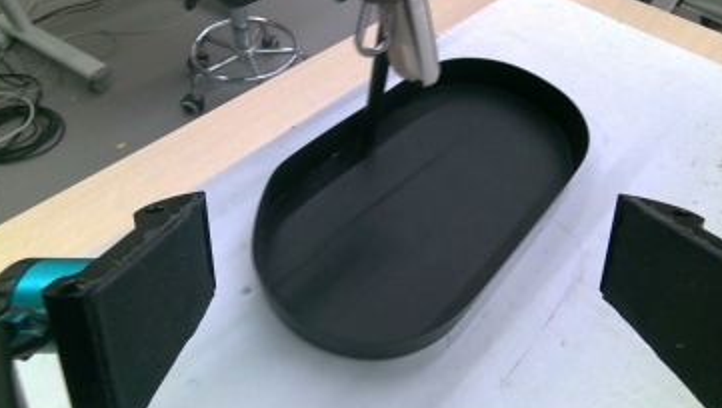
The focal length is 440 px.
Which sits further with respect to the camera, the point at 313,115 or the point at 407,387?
the point at 313,115

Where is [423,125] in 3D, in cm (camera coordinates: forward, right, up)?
(37.0, 5.3, 6.8)

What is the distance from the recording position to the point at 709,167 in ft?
1.195

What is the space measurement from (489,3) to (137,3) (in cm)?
156.4

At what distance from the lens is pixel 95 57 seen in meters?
1.413

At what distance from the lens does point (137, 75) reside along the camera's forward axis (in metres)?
1.370

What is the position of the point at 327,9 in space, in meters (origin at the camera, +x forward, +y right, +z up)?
(1.673, -0.133, 0.764)

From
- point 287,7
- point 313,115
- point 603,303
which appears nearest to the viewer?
point 603,303

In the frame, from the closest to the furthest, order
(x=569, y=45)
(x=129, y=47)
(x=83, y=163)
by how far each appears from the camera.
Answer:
1. (x=569, y=45)
2. (x=83, y=163)
3. (x=129, y=47)

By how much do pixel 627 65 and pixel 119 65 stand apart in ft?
4.778

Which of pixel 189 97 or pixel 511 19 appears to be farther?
pixel 189 97

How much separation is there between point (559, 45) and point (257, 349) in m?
0.429

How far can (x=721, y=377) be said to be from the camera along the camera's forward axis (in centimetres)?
6.8

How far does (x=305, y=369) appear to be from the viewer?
0.248m

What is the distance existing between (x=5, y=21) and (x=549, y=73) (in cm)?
171.7

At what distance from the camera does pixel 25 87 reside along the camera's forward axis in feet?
4.257

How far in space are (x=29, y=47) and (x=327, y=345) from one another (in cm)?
168.9

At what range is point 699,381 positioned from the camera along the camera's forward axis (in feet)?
0.239

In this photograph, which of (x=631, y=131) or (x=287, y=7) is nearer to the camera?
(x=631, y=131)

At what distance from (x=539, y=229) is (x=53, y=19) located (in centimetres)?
186.0

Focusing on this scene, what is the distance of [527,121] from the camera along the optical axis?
1.254 ft

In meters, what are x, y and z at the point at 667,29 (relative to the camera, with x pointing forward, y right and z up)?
(0.530, 0.384, 0.220)

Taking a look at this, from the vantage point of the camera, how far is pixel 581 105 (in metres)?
0.403
